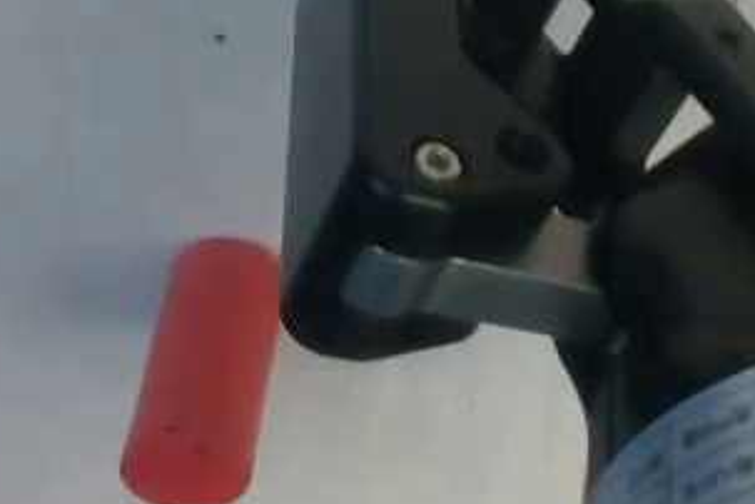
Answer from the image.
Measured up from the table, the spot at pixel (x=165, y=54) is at 0.0 cm.
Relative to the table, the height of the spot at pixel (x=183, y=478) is 6.3 cm.
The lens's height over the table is 26.2 cm.
